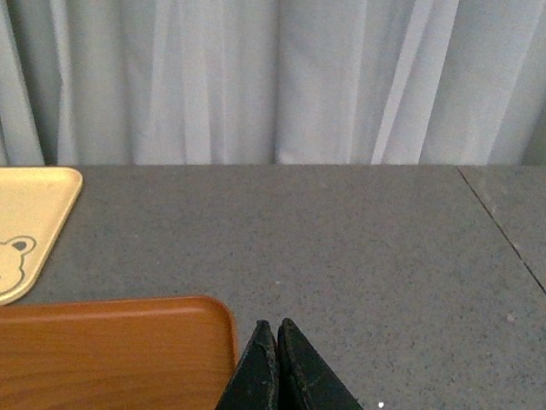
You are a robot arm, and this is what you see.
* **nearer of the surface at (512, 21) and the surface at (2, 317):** The surface at (2, 317)
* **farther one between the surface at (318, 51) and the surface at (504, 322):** The surface at (318, 51)
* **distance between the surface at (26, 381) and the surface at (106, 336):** 6.6cm
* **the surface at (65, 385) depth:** 32.4cm
